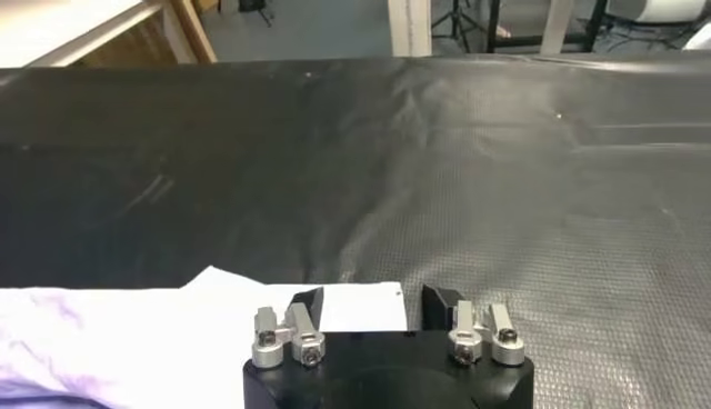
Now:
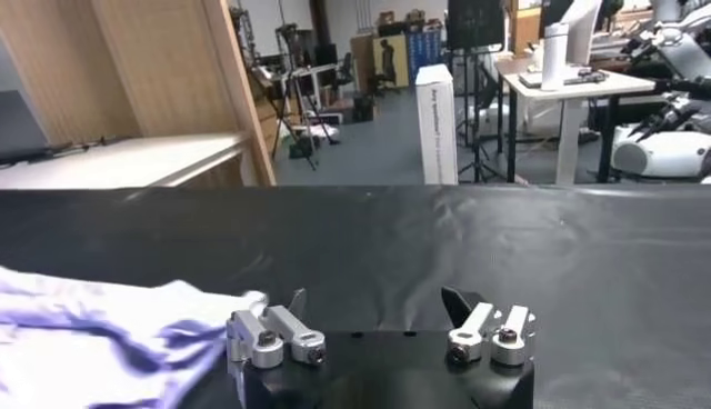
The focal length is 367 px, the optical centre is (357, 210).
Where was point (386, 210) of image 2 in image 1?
[329, 99]
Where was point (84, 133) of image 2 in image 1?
out of view
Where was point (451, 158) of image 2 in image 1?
[424, 10]
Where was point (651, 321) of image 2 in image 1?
[667, 275]
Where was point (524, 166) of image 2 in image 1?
[509, 13]
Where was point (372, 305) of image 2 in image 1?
[300, 253]
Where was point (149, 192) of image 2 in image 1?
[25, 77]
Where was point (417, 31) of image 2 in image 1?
out of view
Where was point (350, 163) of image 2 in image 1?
[310, 17]
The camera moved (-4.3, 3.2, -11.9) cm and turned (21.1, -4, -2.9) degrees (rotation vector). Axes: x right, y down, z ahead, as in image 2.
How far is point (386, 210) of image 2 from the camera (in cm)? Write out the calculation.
In image 1: (329, 99)
Lens distortion: small
Corrected for the turn = (329, 99) rotated by (-21.1, 4, 2.9) degrees = (358, 237)
Shift in x = 358 - 386 = -28 px
Pixels from centre = 358 - 357 = 1 px
Depth = (focal length × move right - pixels from centre × move ahead) / shift = (367 × (-4.3) - 1 × (-11.9)) / (-28) = (-1578.1 - (-11.9)) / (-28) = -1566.2 / (-28) = 55.9 cm
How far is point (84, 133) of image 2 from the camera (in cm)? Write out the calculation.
In image 1: out of view, so can't triangulate
Depth by eye ≈ 196.4 cm
